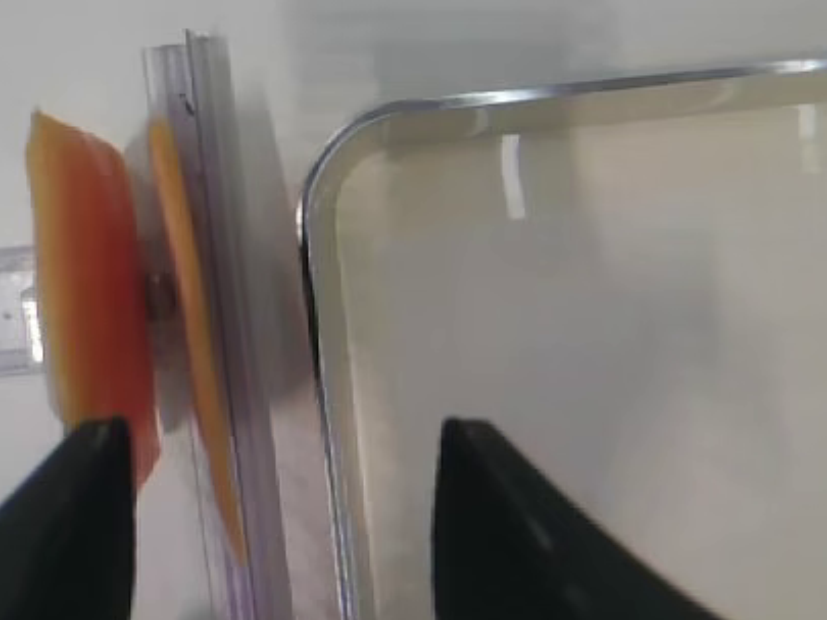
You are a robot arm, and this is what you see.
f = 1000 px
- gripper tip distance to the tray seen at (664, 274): 18.8 cm.
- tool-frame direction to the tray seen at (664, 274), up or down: Down.
